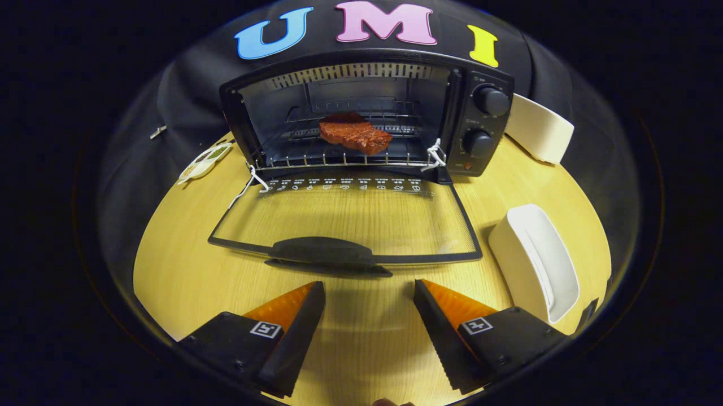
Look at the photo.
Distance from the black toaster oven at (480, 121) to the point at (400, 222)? 16.1 cm
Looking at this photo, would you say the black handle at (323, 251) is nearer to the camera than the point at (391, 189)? yep
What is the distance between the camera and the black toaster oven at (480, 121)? 15.2 cm
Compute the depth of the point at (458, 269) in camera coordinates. 15.8 cm
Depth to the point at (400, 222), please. 19.4 cm
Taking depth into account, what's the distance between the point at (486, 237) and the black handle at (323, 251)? 17.7 cm
